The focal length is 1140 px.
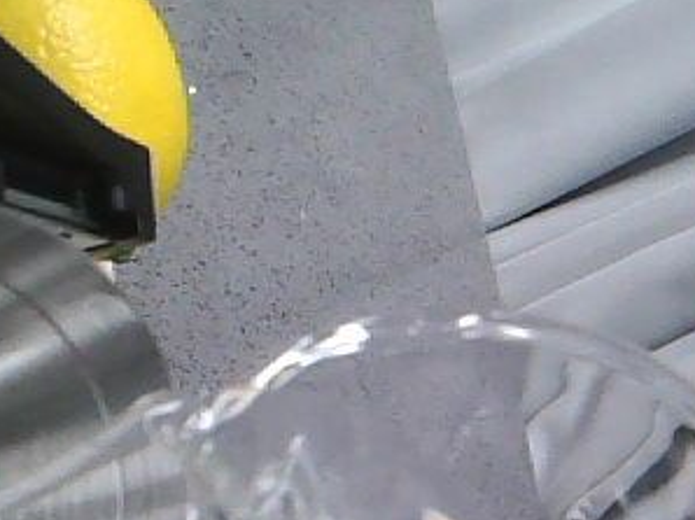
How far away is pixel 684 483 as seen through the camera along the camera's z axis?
0.397 feet

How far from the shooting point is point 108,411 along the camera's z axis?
127 millimetres

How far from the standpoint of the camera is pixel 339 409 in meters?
0.120

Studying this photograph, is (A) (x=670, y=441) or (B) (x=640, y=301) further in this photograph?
(B) (x=640, y=301)

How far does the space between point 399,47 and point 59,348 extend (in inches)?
22.34

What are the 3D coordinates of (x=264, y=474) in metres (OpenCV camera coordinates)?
(-0.008, 0.021, 0.113)

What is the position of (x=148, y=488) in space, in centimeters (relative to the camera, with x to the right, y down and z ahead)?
(-2.1, 2.5, 12.5)

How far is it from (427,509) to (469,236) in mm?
537

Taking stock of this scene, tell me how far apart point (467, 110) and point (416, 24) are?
0.200 ft

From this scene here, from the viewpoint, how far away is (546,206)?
682 millimetres

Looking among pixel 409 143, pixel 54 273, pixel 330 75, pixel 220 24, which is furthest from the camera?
pixel 409 143

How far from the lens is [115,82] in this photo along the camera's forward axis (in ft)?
0.952

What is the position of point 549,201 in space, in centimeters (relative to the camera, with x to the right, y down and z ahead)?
(12.1, -3.5, 68.0)

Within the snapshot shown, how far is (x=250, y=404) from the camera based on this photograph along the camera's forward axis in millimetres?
114

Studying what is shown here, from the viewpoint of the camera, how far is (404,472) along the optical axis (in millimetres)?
125

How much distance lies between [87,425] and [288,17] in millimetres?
461

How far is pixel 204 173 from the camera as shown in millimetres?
455

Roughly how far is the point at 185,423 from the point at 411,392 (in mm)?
24

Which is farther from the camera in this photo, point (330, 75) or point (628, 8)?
point (628, 8)

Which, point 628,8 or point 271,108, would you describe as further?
point 628,8

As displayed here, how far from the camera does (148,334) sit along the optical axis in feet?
0.424

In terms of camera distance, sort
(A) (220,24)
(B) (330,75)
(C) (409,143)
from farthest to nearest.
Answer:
(C) (409,143) → (B) (330,75) → (A) (220,24)
